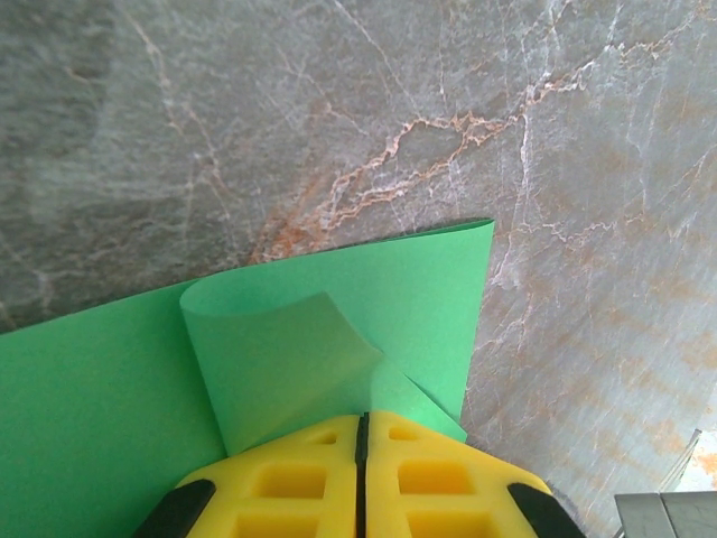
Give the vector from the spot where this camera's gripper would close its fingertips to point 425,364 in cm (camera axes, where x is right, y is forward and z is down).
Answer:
(1.5, 0.4, -1.4)

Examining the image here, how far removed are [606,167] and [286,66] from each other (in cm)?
10.8

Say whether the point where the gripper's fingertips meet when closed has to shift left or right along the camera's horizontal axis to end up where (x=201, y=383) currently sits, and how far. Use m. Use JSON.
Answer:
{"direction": "left", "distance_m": 0.024}

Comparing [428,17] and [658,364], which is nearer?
[428,17]

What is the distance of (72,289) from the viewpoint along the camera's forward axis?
5.0 cm

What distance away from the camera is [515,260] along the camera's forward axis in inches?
4.41

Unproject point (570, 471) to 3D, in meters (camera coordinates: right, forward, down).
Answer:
(0.110, 0.220, 0.101)

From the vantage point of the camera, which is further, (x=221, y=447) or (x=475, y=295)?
(x=475, y=295)

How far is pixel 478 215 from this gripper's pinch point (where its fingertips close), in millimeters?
53

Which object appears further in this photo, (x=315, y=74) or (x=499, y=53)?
(x=499, y=53)

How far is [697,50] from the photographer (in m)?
0.139

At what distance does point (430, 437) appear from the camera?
7.7 centimetres

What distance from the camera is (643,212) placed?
15.9cm

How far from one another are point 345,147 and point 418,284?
0.105ft

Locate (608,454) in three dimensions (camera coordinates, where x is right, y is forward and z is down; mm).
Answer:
(154, 262, 111)

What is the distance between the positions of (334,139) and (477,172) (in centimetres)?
3.7

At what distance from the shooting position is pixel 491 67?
0.268 feet

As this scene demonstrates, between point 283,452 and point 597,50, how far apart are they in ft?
0.365

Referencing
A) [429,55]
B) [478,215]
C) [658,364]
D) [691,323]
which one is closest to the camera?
[429,55]

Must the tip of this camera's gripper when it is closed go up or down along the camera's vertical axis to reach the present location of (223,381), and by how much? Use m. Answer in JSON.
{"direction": "up", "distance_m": 0.018}

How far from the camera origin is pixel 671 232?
0.623ft

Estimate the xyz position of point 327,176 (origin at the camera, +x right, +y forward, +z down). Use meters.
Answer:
(-0.004, 0.067, -0.014)

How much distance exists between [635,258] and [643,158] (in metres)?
0.046

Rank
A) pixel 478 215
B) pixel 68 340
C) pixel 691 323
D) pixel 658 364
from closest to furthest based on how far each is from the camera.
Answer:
1. pixel 68 340
2. pixel 478 215
3. pixel 658 364
4. pixel 691 323

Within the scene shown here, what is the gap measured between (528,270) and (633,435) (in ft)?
0.827

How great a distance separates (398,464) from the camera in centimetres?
6.9

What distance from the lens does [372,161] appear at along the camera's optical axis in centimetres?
7.2
